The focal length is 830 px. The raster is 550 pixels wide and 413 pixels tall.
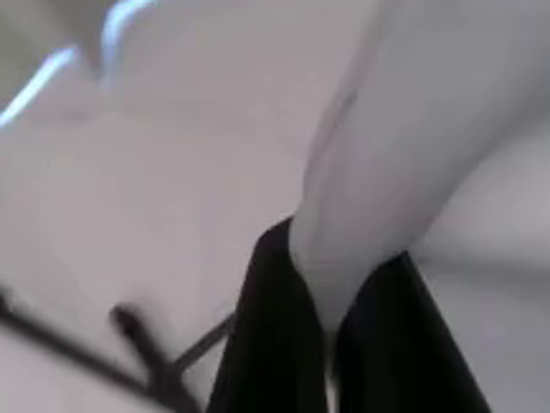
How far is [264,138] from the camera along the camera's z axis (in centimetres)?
125.1

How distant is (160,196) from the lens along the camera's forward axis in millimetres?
1255

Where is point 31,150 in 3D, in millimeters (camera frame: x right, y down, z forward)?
(-405, -91, 1366)

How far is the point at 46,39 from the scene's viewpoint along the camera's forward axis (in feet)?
4.443

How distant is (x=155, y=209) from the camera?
124.7 cm

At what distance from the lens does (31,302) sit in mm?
1233

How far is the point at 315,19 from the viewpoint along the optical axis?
4.351 feet

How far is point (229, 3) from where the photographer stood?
1.388m

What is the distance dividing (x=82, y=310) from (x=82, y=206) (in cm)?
17.6

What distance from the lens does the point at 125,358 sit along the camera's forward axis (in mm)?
1146

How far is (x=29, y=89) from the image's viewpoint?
141.1 cm

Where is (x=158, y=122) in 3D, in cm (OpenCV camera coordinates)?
(-18.6, -13.1, 131.9)

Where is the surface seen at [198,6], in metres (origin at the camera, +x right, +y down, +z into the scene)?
(-0.129, -0.334, 1.404)
